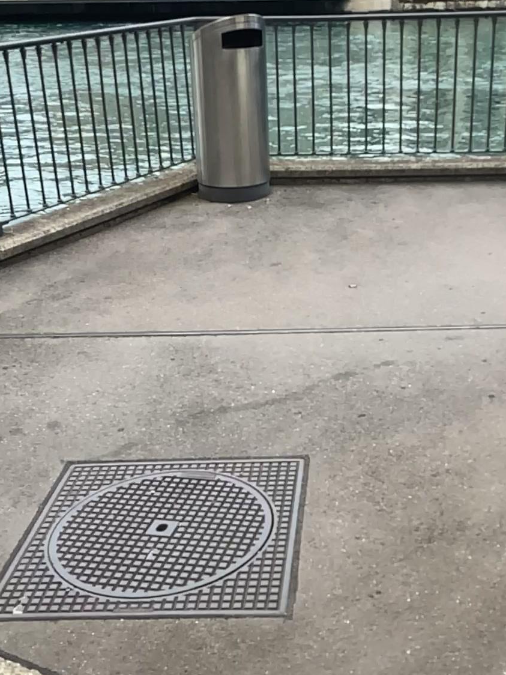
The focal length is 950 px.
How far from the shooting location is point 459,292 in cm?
455

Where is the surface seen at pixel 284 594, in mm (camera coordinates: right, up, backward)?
(84, -680, -2555)

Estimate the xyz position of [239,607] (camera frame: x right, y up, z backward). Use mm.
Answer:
(-35, -706, -2525)

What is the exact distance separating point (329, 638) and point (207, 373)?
167cm

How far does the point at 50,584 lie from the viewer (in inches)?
105

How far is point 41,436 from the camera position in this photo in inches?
138

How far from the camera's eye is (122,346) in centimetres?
420

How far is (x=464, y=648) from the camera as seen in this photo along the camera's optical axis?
2284 mm

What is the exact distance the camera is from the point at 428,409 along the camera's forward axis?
345 centimetres

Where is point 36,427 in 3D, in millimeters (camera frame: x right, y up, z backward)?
(-796, -330, -3570)

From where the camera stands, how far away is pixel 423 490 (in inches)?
117

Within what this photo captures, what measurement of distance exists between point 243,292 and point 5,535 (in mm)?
2106

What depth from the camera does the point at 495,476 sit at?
9.81ft

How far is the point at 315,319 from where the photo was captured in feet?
14.3
